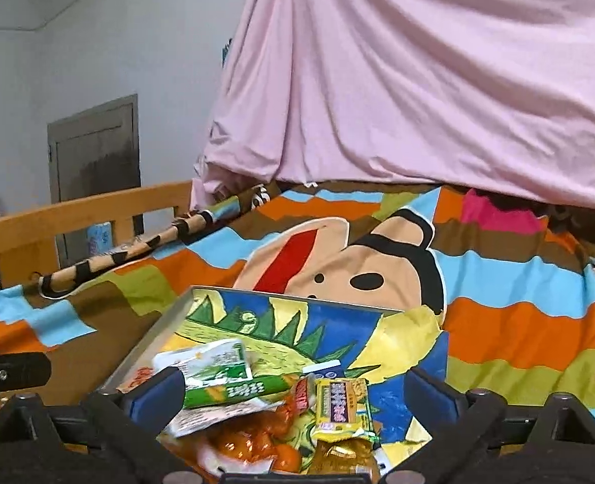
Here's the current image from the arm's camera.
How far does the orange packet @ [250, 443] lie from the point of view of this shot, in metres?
Maybe 0.284 m.
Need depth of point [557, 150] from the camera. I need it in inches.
Close to 19.6 in.
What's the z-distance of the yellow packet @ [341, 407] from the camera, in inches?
Roughly 12.8 in from the viewpoint.
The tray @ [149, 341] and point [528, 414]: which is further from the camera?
The tray @ [149, 341].
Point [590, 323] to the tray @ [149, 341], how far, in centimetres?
About 55.6 cm apart.
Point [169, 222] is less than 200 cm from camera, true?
Yes
